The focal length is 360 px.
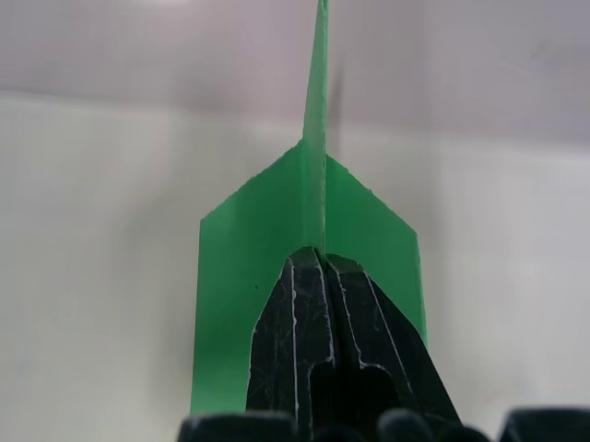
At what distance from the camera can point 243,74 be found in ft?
0.484

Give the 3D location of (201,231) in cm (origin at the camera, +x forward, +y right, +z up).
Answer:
(12.8, -3.3, -0.5)

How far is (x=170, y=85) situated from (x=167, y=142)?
0.025m

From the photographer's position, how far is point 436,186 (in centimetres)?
14.4

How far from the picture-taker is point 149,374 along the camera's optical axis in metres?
0.110

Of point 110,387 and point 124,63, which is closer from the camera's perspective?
point 110,387

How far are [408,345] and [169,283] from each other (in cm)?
8.4

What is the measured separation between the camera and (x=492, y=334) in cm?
12.8

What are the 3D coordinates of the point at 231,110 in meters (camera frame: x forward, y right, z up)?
(0.142, -0.025, 0.043)

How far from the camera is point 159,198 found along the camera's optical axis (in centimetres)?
12.9

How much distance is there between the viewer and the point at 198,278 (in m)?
0.120

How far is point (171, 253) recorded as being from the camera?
123 mm

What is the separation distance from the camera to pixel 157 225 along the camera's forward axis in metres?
0.126

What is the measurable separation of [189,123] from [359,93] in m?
0.071

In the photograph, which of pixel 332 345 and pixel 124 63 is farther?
pixel 124 63

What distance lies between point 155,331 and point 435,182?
0.117 meters

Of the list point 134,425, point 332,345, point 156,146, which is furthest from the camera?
point 156,146

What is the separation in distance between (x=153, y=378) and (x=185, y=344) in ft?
0.044

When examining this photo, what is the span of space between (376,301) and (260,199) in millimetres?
65

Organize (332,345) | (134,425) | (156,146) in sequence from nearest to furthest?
(332,345)
(134,425)
(156,146)

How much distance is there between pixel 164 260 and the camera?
0.400 feet

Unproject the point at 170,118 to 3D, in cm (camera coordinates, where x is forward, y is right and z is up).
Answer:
(13.8, -4.8, 3.9)
